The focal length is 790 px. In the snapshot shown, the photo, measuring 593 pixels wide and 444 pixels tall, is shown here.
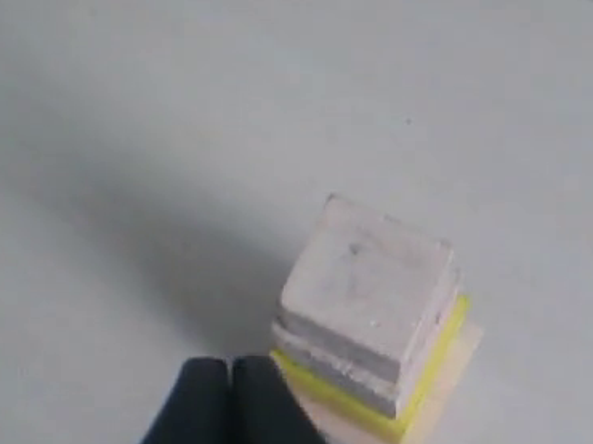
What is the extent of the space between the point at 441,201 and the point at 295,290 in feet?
0.872

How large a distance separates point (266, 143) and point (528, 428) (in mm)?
224

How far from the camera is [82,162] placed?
20.56 inches

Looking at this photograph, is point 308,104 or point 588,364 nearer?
point 588,364

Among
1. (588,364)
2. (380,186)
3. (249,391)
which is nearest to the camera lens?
(249,391)

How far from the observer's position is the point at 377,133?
0.501 meters

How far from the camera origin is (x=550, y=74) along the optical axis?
0.500m

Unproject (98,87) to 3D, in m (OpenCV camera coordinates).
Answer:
(-0.138, -0.094, 0.540)

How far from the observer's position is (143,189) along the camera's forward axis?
1.672 ft

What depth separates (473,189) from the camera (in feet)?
1.580

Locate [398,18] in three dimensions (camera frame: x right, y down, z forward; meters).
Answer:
(0.066, -0.134, 0.526)

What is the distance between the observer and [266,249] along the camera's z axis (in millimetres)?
486

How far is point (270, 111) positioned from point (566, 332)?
0.721ft

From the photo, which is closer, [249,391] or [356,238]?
[249,391]

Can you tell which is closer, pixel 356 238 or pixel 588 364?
pixel 356 238

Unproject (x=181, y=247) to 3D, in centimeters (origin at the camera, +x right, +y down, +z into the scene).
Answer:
(-7.2, 1.6, 49.3)

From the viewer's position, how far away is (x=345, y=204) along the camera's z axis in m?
0.240

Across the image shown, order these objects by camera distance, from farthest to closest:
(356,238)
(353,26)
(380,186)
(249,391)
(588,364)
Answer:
1. (353,26)
2. (380,186)
3. (588,364)
4. (356,238)
5. (249,391)

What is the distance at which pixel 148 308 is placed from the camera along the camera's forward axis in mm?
483

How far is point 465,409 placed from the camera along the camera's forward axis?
442mm

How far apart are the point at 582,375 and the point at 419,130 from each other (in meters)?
0.167

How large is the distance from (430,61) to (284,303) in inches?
12.55

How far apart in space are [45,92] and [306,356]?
0.354 meters
